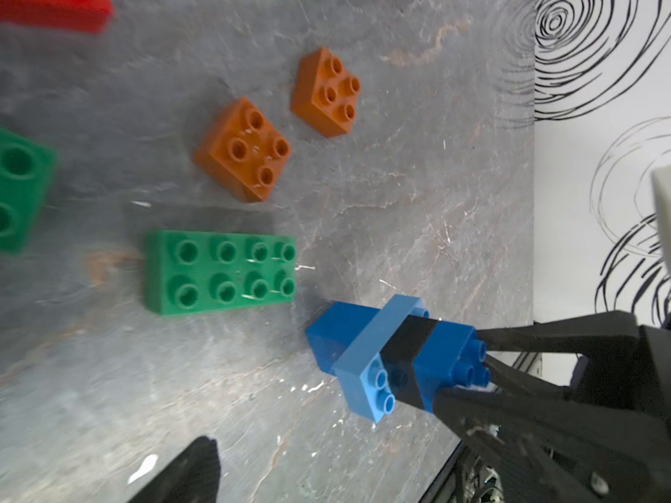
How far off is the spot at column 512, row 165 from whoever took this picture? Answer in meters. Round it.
0.48 m.
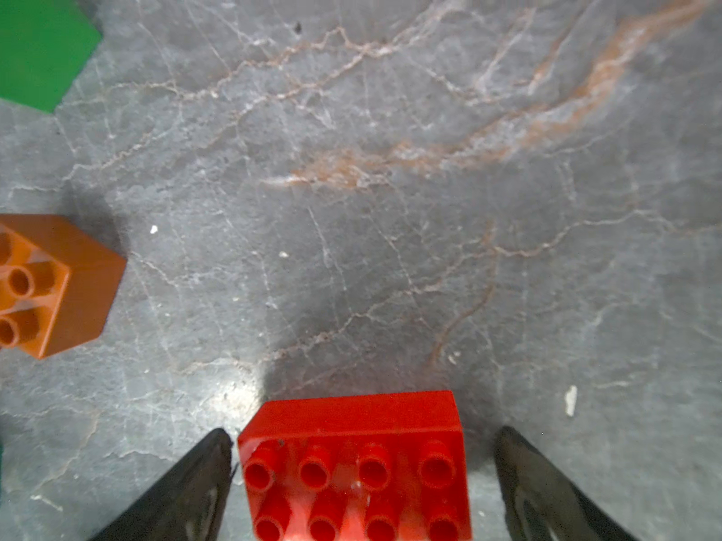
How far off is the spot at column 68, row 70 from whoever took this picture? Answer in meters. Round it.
0.10 m.
